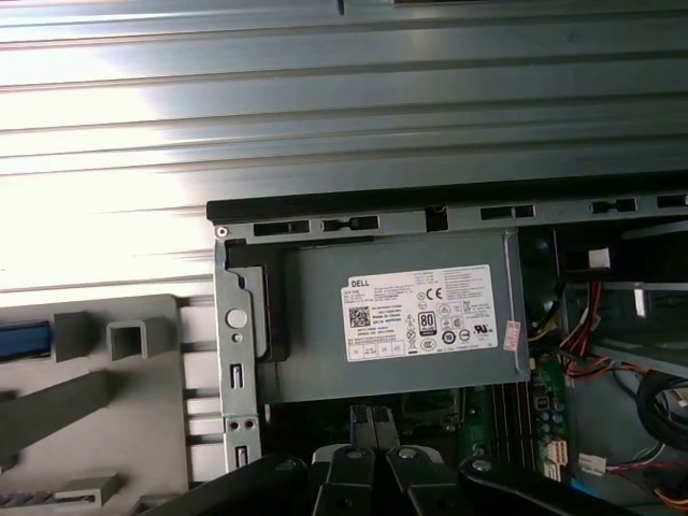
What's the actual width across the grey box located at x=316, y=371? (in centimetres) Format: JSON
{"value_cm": 7.8}
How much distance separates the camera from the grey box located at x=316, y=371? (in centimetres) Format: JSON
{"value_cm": 21.3}
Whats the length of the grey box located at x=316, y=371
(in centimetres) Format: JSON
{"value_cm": 12.0}
